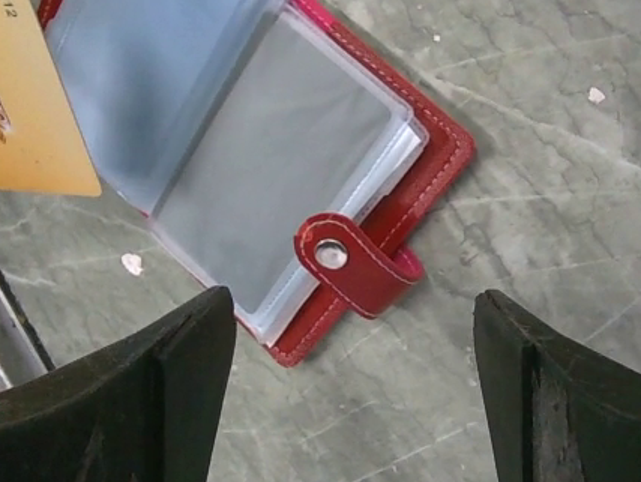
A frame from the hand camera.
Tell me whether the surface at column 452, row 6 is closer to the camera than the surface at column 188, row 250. yes
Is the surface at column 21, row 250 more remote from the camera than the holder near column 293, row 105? yes
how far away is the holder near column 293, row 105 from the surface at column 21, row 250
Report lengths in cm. Looks like 15.9 cm.
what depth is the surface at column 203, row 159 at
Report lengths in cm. Around 20.4 cm.
